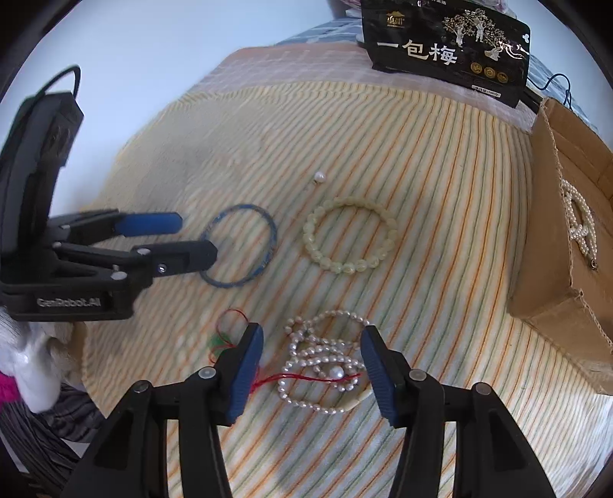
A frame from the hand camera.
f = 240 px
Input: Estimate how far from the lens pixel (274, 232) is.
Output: approximately 0.165 m
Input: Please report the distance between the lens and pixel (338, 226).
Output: approximately 0.155 m
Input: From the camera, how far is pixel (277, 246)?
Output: approximately 0.161 m
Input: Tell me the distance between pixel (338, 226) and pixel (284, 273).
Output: approximately 0.047 m
